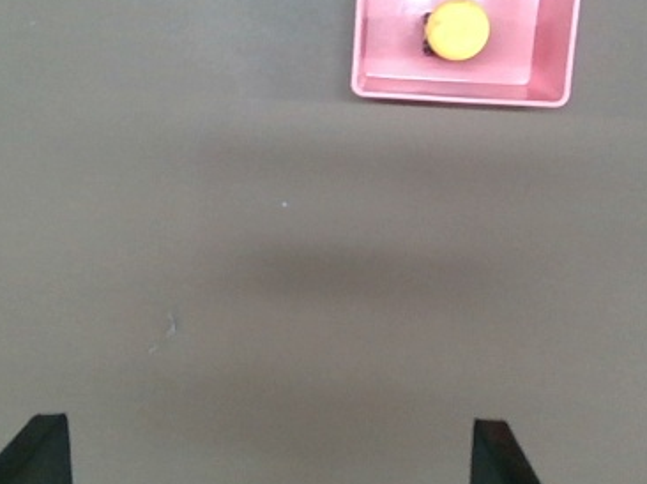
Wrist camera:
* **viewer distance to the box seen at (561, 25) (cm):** 47.0
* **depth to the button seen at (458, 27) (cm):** 43.0
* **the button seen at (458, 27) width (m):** 0.041
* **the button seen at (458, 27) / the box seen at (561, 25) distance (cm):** 8.9
